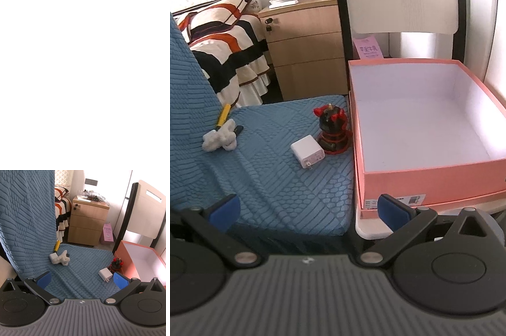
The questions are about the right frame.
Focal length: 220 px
> Estimate how far from the lens the blue quilted seat cover at x=282, y=174 is. Use mm.
The estimated depth of the blue quilted seat cover at x=282, y=174 from the camera is 428 mm.
> I'm curious how wide the smooth white charger at x=308, y=151 is. Use mm.
The smooth white charger at x=308, y=151 is roughly 52 mm across.
> How far does the yellow pen-like stick at x=223, y=115 lie from the point of view of this shot (mm)?
The distance from the camera to the yellow pen-like stick at x=223, y=115 is 605 mm.
> Estimate the distance from the camera to the smooth white charger at x=308, y=151. Use mm.
Looking through the camera, the smooth white charger at x=308, y=151 is about 420 mm away.
